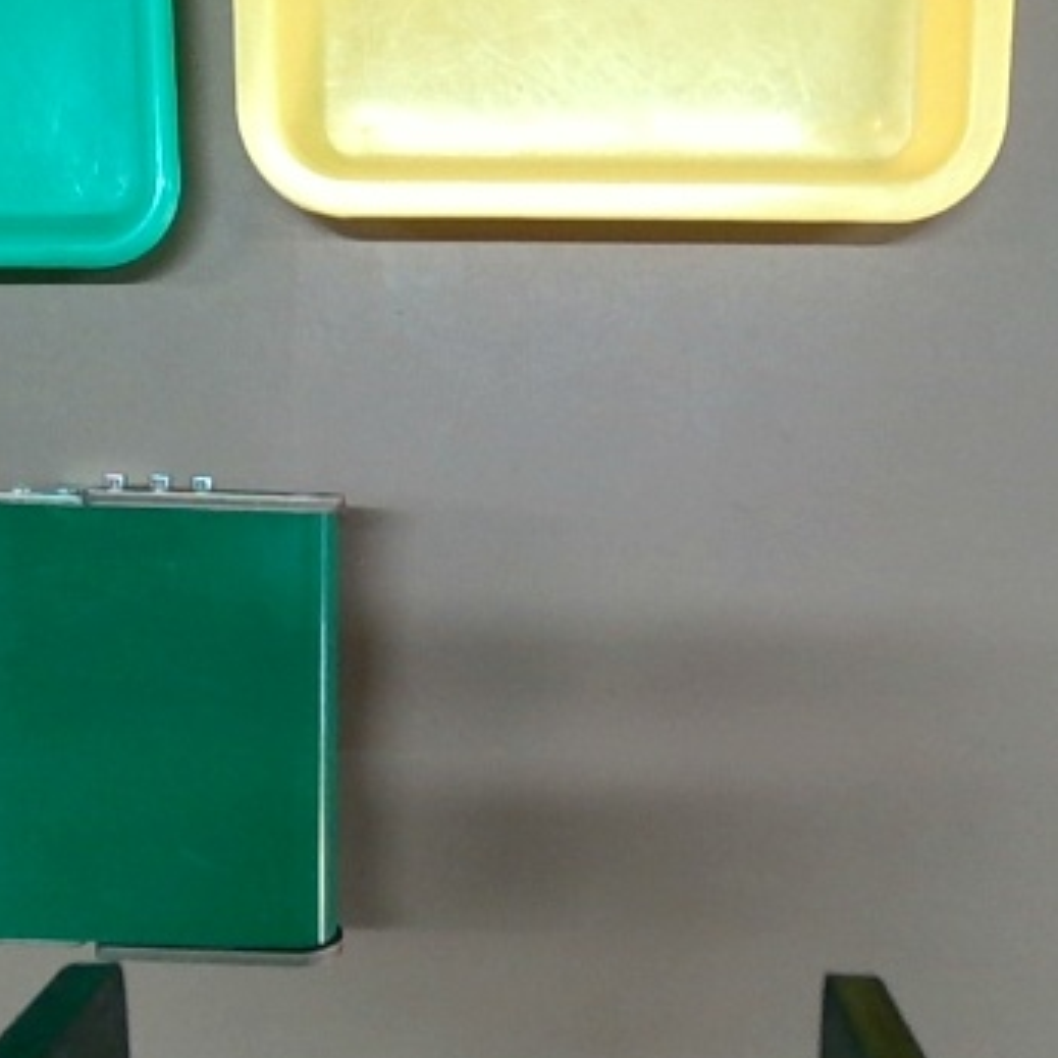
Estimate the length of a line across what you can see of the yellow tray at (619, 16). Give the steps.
Physical span ~ 26.5 cm
Edge pixels: (236, 29), (1010, 29)
Span in pixels = 1010 - 236 = 774 px
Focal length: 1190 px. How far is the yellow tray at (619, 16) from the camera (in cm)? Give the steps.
Distance = focal length * physical span / span in pixels = 1190 * 26.5 / 774 = 40.7 cm
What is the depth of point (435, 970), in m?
0.48
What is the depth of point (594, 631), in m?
0.46
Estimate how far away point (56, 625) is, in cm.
38.6
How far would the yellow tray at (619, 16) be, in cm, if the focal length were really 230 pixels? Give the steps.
Distance = focal length * physical span / span in pixels = 230 * 26.5 / 774 = 7.9 cm
